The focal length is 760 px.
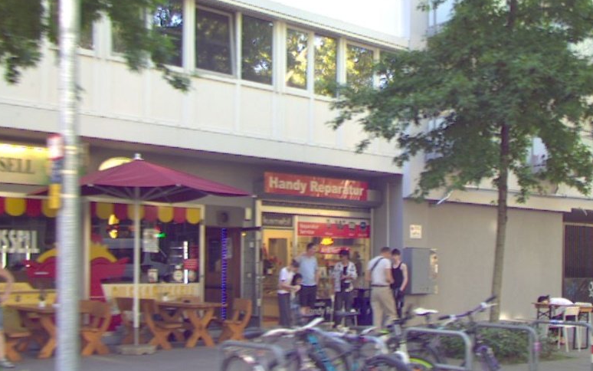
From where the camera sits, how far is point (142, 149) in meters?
14.5

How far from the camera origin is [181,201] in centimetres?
1486

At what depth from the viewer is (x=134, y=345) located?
12.0 m

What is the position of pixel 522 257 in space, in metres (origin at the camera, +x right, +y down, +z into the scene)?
(6.02, 1.86, 20.39)

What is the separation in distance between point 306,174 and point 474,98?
22.0ft

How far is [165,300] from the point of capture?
1378 centimetres

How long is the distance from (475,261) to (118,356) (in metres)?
10.6

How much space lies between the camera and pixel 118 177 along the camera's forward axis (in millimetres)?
10968

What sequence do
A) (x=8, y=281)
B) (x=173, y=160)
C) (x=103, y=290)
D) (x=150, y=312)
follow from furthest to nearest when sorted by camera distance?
(x=173, y=160)
(x=103, y=290)
(x=150, y=312)
(x=8, y=281)

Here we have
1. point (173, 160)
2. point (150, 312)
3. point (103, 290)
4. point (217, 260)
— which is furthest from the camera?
point (217, 260)

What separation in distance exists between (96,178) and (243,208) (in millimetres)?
5517

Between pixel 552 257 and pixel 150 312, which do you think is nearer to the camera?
pixel 150 312

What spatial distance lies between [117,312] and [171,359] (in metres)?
3.10

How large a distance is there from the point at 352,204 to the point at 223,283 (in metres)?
3.69

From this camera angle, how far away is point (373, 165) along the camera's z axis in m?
17.0

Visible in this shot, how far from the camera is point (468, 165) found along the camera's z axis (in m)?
11.2

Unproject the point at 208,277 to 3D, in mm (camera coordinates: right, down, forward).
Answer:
(-1994, 1976, 16883)

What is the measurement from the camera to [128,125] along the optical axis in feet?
43.1

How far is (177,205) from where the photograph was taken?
1492cm

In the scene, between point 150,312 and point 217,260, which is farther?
point 217,260

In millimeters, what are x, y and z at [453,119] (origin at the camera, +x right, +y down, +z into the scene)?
(2359, -950, 11733)

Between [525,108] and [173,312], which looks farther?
[173,312]

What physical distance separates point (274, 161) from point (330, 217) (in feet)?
6.58
